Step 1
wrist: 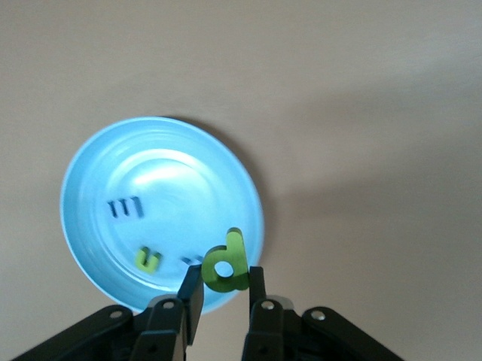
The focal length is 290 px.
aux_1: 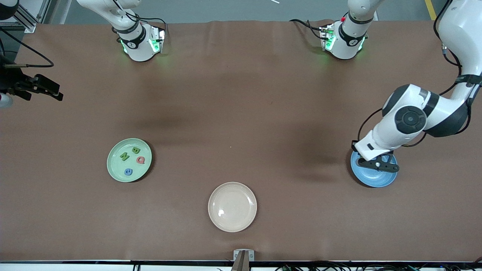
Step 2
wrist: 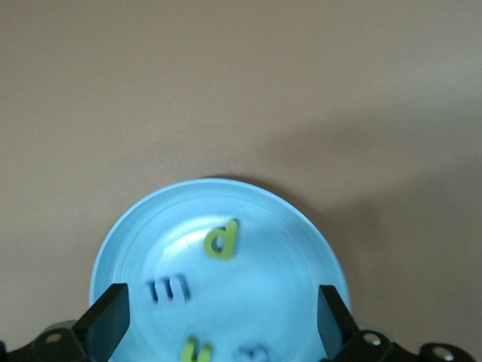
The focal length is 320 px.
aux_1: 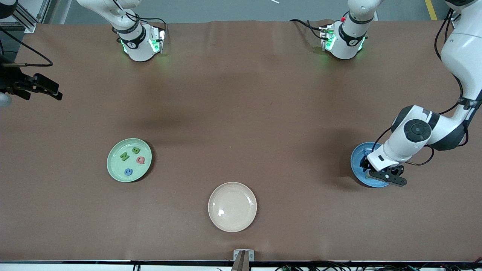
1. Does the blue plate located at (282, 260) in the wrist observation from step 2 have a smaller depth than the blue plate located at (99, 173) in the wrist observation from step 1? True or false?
True.
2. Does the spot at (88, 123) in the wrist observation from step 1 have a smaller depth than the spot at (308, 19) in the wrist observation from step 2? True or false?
False.
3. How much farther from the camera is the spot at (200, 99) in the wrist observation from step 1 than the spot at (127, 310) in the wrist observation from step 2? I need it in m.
0.123 m.
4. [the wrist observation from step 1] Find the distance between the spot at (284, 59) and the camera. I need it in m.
Approximately 0.257 m.
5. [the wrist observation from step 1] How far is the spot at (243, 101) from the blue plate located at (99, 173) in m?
Approximately 0.161 m.
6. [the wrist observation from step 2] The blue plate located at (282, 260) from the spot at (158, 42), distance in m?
Approximately 0.203 m.
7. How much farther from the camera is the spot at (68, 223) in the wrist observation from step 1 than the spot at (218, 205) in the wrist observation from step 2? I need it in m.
0.040 m.
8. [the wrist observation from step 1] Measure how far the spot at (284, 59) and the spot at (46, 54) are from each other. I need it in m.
Approximately 0.234 m.
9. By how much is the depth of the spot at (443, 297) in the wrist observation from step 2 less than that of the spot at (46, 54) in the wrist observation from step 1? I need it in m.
0.043 m.
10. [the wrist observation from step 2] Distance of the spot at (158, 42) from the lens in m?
Approximately 0.262 m.
